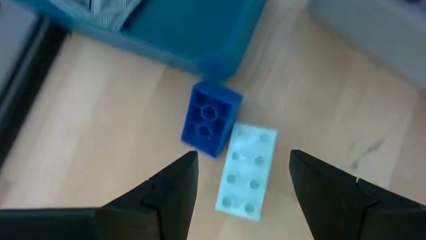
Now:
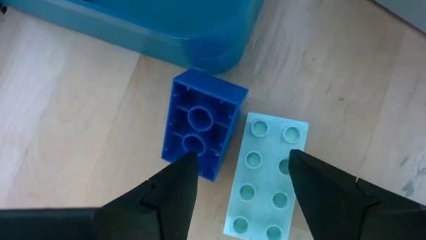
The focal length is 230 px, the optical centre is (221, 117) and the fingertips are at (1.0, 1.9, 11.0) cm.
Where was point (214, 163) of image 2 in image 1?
[217, 145]
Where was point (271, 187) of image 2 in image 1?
[249, 175]
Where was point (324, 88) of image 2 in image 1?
[295, 93]
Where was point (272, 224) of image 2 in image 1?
[249, 201]
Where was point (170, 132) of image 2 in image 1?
[188, 121]
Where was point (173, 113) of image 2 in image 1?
[191, 109]
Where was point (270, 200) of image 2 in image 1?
[248, 184]
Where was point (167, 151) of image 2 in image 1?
[185, 135]
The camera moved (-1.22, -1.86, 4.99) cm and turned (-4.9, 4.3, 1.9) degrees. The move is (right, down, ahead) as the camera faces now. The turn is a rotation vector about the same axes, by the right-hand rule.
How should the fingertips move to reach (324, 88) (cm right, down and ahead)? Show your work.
In image 1: (295, 93)
Lens distortion: small
With the camera's turn undone = (295, 93) rotated by (4.9, -4.3, -1.9) degrees = (276, 71)
Disparity in x = 276 - 324 = -48 px
Pixels from centre = 276 - 221 = 55 px
Depth = (focal length * move right - pixels from centre * move ahead) / disparity = (230 * (-1.22) - 55 * 4.99) / (-48) = (-280.6 - 274.45) / (-48) = -555.05 / (-48) = 11.6 cm
Right of the camera = (x - centre x) * depth / focal length = (324 - 221) * 11.6 / 230 = 5.2 cm
Down from the camera = (y - centre y) * depth / focal length = (88 - 117) * 11.6 / 230 = -1.5 cm
Offset = (right, down, depth) - fingertips = (5.2, -1.5, 11.6) - (1.0, 1.9, 11.0) = (4.2, -3.4, 0.6) cm
Is that point where the fingertips would close? no
